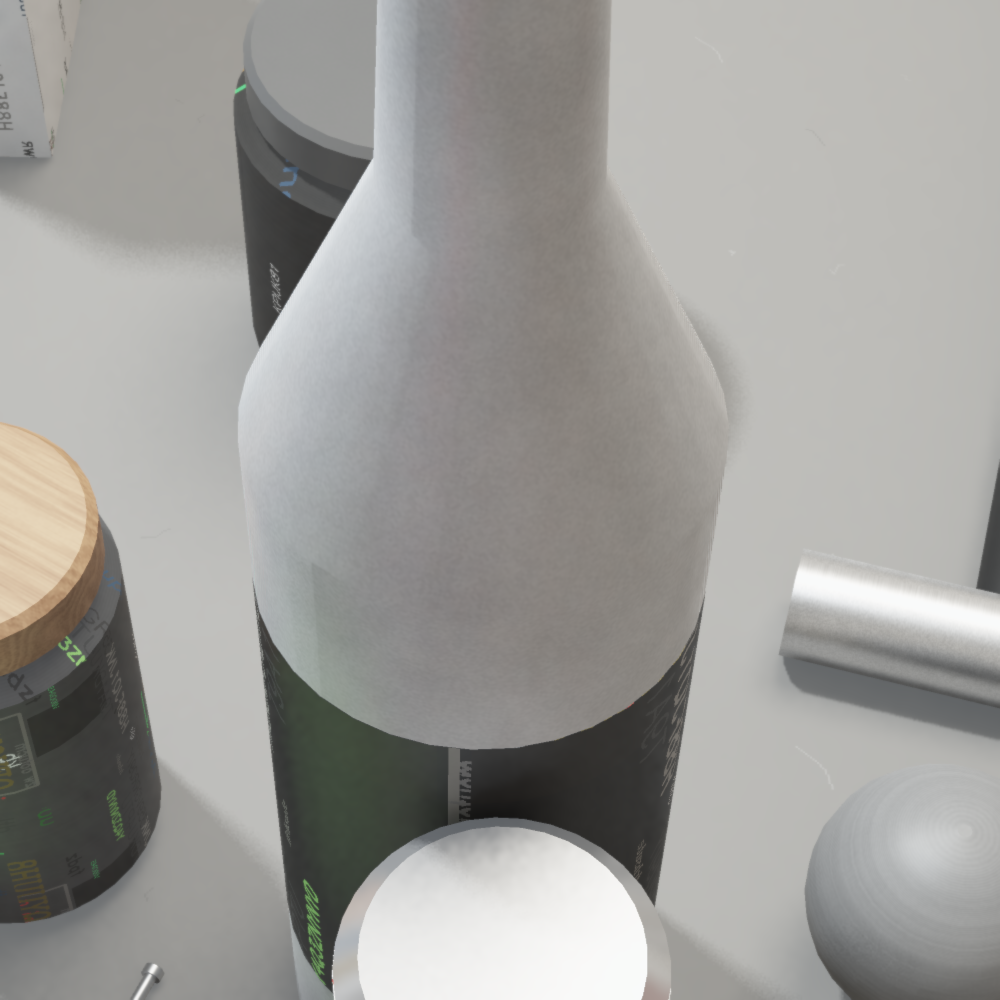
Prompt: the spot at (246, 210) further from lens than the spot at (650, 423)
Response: Yes

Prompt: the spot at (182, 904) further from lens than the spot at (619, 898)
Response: Yes

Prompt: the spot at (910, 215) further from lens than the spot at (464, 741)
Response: Yes

